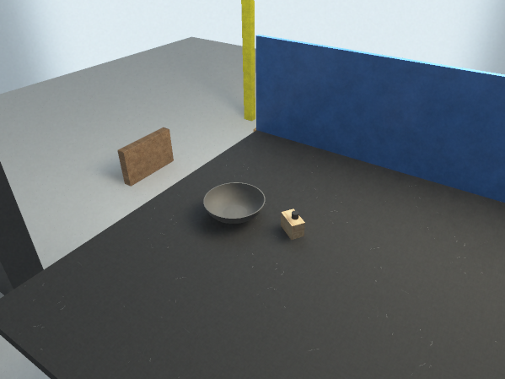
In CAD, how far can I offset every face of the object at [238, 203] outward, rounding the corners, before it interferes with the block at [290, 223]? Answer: 5.7 centimetres
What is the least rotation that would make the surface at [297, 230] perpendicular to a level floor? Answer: 1 deg
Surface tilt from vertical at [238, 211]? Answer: 90 deg
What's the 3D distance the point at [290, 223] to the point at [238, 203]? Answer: 22.1 centimetres
